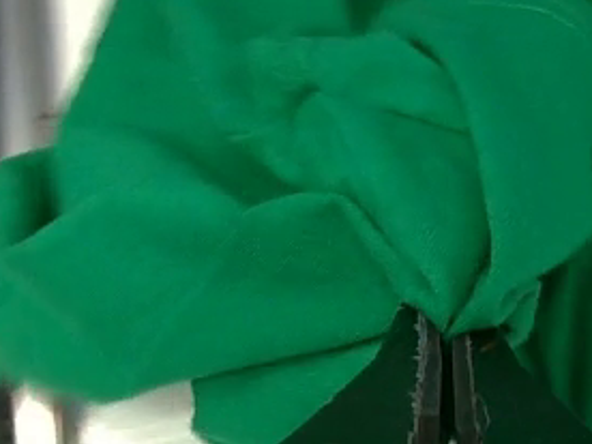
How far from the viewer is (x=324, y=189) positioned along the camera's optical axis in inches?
6.27

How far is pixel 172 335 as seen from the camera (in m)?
0.173

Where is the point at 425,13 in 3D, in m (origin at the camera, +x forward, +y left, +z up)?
(0.169, -0.026, 0.042)

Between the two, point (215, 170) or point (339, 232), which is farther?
point (215, 170)

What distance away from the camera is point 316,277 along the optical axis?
0.537 feet

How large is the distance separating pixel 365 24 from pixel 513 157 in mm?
106

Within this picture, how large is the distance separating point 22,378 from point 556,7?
14.0cm

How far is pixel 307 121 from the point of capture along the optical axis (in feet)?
0.552

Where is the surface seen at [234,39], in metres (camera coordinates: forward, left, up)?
(0.224, 0.015, 0.047)

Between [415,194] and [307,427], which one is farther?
[415,194]

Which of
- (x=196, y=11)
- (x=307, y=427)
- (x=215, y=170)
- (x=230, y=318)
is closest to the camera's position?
(x=307, y=427)

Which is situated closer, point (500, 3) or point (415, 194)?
point (415, 194)

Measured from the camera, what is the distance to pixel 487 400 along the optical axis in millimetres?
93

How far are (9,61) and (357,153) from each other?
167 mm

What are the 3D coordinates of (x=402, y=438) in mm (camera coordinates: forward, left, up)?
(84, -11, -22)

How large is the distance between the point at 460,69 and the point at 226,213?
0.058 metres

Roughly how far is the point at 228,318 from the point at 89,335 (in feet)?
0.101

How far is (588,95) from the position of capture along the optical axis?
0.166 m

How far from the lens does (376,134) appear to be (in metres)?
0.152

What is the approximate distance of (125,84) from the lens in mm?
231

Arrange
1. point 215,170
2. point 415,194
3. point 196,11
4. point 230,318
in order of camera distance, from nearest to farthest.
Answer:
point 415,194 < point 230,318 < point 215,170 < point 196,11

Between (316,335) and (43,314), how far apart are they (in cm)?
5.8

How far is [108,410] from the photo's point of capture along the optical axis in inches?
8.94
